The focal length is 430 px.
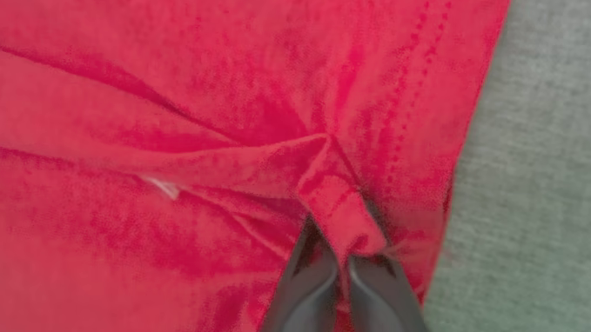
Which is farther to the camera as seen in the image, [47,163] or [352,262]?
[47,163]

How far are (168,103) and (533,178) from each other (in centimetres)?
9.3

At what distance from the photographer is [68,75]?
119mm

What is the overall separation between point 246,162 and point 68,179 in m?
0.052

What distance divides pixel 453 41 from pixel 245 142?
5.5 cm

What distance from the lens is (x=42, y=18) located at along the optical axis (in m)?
0.123

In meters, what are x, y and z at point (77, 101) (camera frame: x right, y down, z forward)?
(-0.055, -0.017, 0.115)

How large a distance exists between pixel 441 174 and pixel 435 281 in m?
0.025

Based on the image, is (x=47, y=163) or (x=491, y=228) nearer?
(x=491, y=228)

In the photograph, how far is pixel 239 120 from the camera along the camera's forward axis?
0.108 m

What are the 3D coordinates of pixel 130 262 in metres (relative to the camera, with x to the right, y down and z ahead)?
(-0.041, 0.024, 0.111)

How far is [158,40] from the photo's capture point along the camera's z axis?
4.51 inches

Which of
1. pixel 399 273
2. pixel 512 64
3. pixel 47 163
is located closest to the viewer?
pixel 399 273

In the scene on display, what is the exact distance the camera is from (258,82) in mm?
107

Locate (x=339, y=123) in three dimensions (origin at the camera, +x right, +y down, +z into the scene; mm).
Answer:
(10, -10, 99)

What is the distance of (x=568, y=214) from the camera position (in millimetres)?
92

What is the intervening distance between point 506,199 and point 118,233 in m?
0.096

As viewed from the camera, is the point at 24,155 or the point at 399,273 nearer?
the point at 399,273

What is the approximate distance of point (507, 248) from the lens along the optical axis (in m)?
0.094

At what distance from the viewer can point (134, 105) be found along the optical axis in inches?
4.47

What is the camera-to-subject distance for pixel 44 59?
12.3cm

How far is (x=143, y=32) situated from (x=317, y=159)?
58mm

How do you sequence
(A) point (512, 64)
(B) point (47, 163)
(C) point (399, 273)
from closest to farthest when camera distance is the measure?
(C) point (399, 273)
(A) point (512, 64)
(B) point (47, 163)
